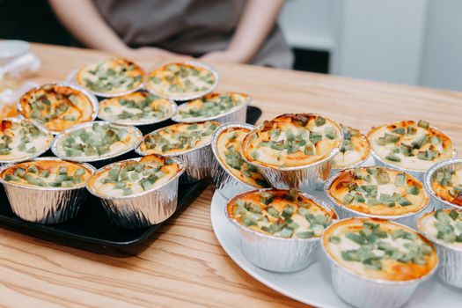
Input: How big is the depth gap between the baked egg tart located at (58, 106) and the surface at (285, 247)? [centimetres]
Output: 21.7 cm
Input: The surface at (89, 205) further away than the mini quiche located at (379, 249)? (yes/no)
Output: Yes
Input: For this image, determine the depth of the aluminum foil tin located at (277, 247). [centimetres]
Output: 64.7 cm
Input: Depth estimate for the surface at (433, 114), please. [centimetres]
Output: 88.5 cm
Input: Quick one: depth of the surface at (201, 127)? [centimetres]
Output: 80.7 cm
